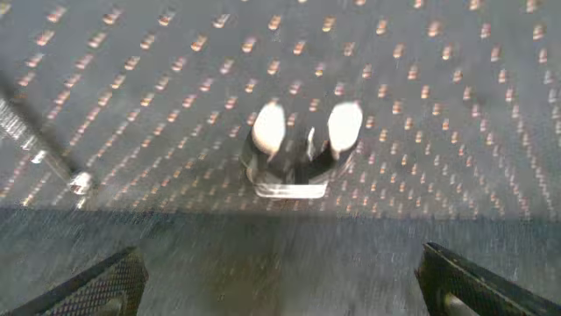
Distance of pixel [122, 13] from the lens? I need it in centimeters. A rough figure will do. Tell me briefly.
I'd say 13 centimetres.
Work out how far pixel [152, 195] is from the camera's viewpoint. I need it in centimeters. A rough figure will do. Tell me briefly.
Around 27 centimetres.
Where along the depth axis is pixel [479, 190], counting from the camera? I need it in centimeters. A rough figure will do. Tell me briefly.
Approximately 24 centimetres.
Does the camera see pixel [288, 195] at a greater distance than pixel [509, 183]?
No.
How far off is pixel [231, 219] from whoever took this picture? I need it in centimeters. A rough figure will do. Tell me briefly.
Looks like 28 centimetres.
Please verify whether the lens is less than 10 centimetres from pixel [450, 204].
No.
